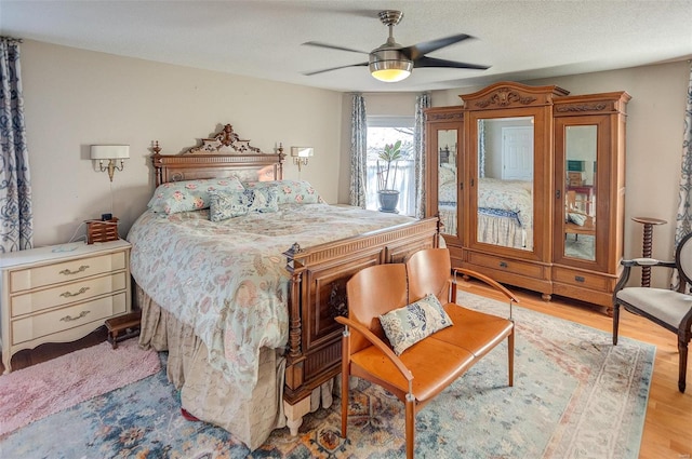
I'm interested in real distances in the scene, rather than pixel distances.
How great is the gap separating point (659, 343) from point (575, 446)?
1.77 m

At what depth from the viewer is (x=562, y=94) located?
4.10 metres

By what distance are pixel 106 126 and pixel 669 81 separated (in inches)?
212

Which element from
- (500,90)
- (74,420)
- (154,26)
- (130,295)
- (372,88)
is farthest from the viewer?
(372,88)

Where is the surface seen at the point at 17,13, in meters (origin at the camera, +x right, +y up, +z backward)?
(-2.10, 1.38, -2.51)

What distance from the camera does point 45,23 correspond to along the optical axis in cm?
270

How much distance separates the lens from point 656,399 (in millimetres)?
2488

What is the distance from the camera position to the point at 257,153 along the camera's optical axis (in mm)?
4758

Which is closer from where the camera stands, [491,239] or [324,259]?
[324,259]

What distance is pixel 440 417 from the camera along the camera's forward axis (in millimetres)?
2322

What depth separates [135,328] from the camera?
337 centimetres

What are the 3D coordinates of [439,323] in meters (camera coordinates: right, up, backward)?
(0.59, -0.59, -2.48)

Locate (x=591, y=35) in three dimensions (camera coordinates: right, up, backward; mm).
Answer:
(1820, 1440, -2902)

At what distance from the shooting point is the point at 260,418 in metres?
2.10

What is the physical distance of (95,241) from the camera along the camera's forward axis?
3.41 metres

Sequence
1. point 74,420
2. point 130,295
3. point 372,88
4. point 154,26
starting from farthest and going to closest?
1. point 372,88
2. point 130,295
3. point 154,26
4. point 74,420

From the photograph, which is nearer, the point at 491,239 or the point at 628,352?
the point at 628,352

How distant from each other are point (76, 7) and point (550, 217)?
4347 millimetres

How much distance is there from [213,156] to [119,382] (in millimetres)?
2474

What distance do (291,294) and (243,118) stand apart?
314 centimetres

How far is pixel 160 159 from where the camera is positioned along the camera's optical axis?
12.9 ft

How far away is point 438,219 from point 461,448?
1861 mm
